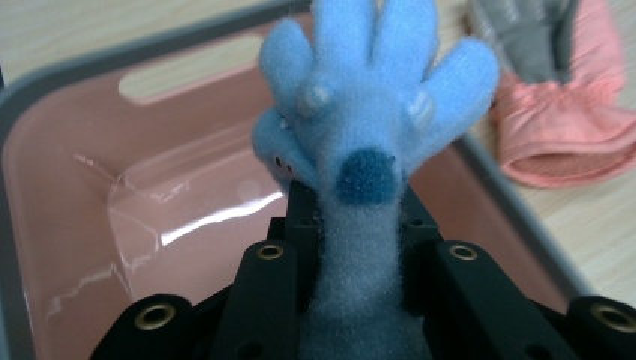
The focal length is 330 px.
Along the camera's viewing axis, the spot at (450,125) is 92 mm out.
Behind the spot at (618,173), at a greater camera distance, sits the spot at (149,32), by 51 mm.
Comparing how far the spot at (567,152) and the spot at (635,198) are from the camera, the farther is the spot at (635,198).
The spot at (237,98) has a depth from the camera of 217 mm.
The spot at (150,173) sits 223 mm from the camera.
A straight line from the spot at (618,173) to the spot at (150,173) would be 321 mm long.
